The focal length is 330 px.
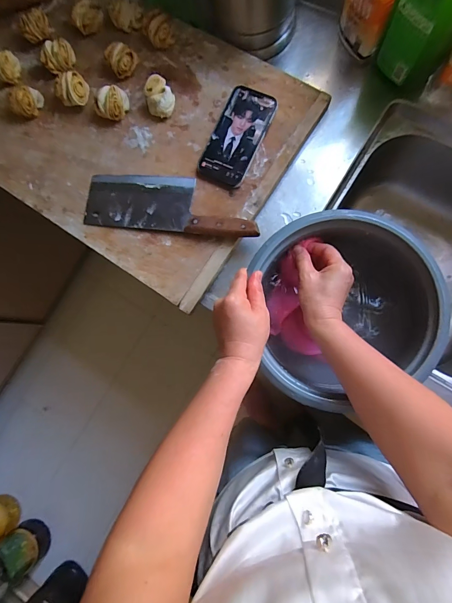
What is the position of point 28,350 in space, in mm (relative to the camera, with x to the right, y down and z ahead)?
(-867, 217, 1437)

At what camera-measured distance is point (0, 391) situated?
138.4 centimetres

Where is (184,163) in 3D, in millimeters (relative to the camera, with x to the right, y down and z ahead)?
(-71, -237, 562)

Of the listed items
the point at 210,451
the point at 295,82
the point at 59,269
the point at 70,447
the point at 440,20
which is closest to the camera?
the point at 210,451

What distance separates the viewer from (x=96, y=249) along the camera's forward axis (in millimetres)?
560

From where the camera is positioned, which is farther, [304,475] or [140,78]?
[140,78]

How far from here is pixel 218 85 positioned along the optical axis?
22.35 inches

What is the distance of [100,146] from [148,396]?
1001 millimetres

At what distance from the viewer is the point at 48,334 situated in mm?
1401

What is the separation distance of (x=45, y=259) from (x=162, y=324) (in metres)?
0.479

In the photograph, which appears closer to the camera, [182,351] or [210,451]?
[210,451]

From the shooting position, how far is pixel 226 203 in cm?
54.6

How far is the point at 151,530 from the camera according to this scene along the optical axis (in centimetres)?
26.7

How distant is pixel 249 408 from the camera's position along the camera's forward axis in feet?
4.074

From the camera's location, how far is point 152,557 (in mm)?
256

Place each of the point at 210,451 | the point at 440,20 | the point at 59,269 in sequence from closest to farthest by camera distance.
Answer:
the point at 210,451 < the point at 440,20 < the point at 59,269

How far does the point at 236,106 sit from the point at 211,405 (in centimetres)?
48.0

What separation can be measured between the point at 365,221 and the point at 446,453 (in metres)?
0.274

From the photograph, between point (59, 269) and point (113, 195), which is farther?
point (59, 269)

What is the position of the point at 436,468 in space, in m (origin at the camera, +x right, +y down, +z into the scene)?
(0.183, 0.145, 0.285)

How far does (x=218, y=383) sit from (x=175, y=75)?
0.539 metres

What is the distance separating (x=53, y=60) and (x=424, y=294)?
0.710m

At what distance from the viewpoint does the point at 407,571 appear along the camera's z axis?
193 mm
